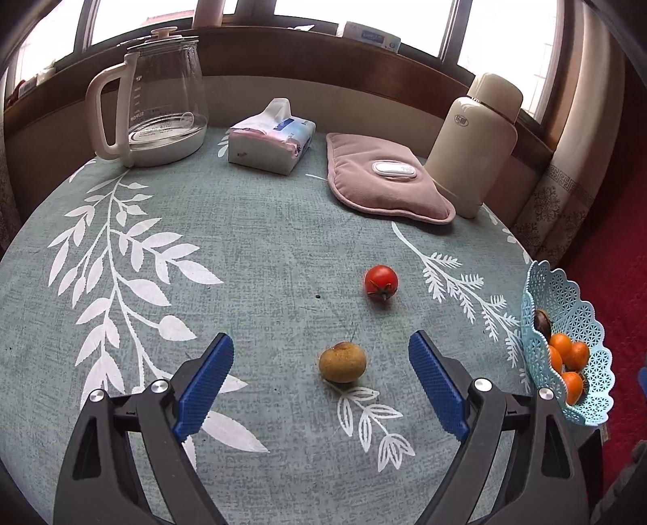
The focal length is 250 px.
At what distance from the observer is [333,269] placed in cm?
21.2

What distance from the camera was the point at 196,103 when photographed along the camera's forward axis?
27.6cm

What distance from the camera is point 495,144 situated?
269mm

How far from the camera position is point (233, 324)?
6.24 inches

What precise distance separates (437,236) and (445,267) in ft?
0.17

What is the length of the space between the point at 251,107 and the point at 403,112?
1.125 feet

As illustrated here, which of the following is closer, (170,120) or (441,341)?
(441,341)

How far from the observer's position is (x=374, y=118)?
1.598 feet

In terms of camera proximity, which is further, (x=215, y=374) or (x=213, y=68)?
(x=213, y=68)

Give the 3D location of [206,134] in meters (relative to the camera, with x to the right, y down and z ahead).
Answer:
(-0.210, -0.242, 0.375)

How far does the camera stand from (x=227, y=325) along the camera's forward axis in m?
0.16

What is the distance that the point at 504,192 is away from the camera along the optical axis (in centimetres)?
67.7

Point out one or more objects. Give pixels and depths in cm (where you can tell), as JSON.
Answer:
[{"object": "glass kettle", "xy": [158, 109]}, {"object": "cream thermos", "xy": [477, 141], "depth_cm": 27.8}, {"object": "red tomato", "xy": [381, 282], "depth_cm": 18.8}, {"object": "tissue pack", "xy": [271, 139], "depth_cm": 27.7}, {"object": "brown-yellow fruit", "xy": [343, 362], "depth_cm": 13.5}]

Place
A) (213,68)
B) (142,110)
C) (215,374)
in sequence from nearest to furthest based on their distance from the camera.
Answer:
(215,374) < (142,110) < (213,68)

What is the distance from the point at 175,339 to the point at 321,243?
0.488ft

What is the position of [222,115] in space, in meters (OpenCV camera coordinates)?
(-0.209, -0.322, 0.428)

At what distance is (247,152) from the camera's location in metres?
0.29

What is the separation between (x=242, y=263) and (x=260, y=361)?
0.08 m
